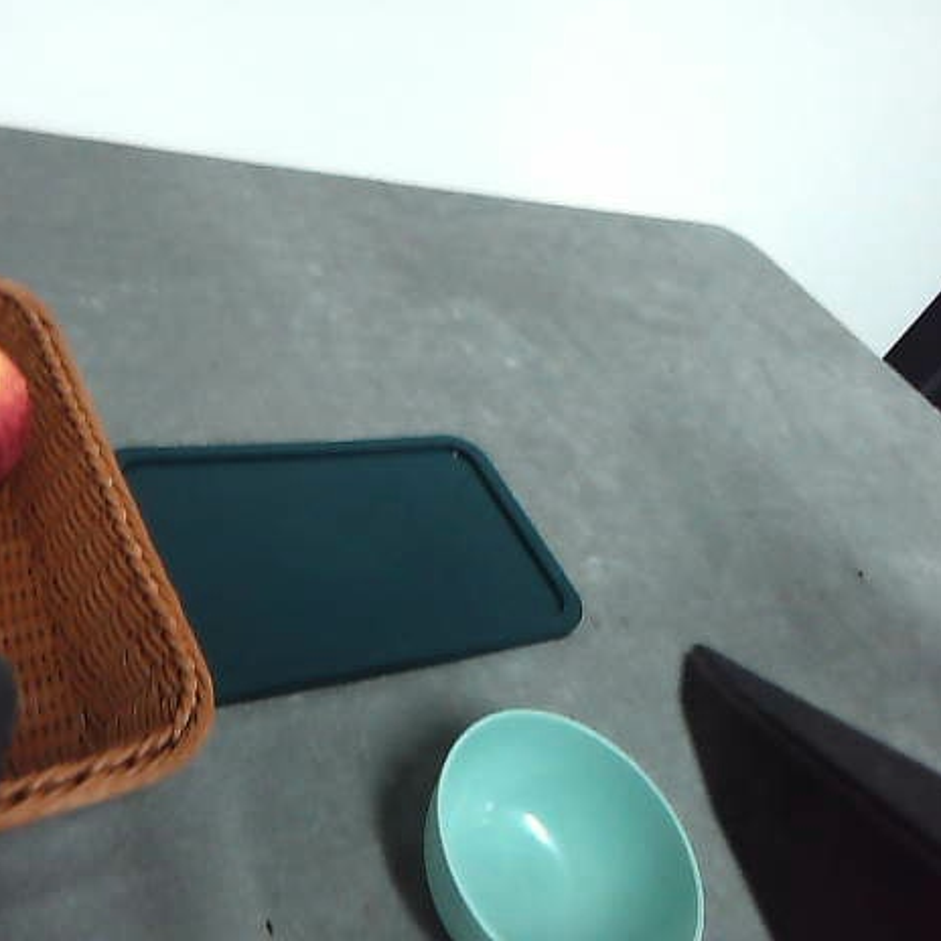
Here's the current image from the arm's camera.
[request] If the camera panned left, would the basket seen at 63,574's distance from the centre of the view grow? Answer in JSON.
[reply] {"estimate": "no"}
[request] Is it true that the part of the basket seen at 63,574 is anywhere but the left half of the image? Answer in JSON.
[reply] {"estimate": "no"}
